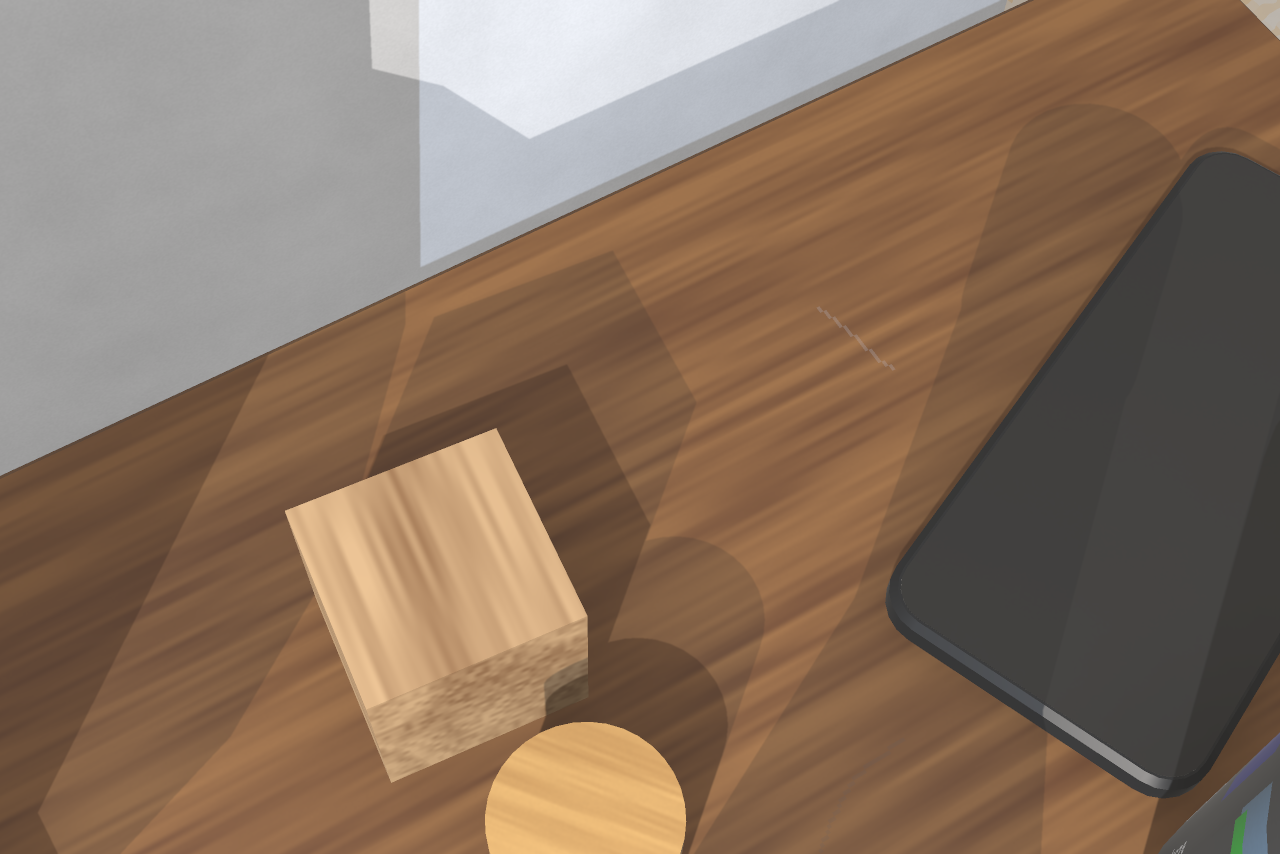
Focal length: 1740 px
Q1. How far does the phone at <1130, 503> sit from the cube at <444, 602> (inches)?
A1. 5.5 inches

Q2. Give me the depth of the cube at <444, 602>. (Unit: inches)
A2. 11.7 inches

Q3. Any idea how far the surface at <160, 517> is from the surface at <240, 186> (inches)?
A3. 3.8 inches

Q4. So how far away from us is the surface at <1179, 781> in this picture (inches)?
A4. 12.5 inches

